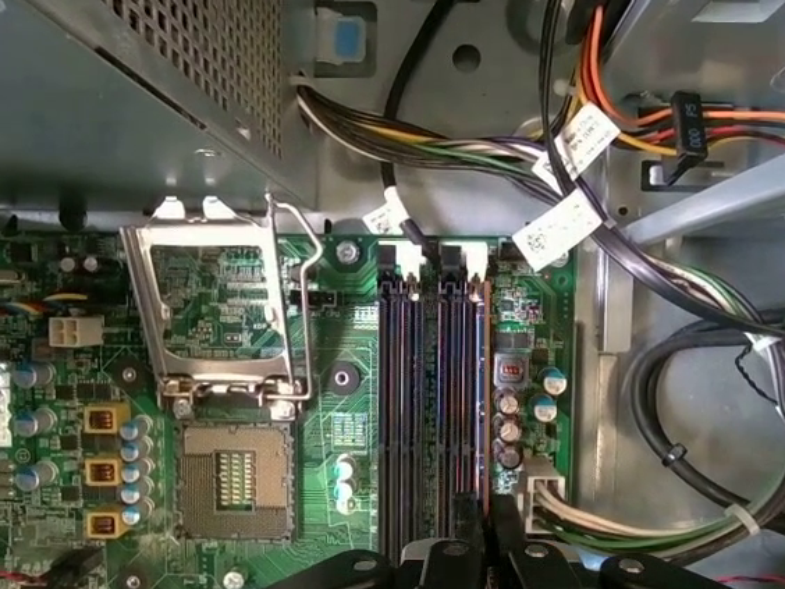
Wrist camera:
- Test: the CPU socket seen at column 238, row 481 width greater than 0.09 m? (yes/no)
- no
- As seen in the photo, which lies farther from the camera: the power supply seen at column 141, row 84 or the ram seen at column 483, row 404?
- The ram, I'd say.
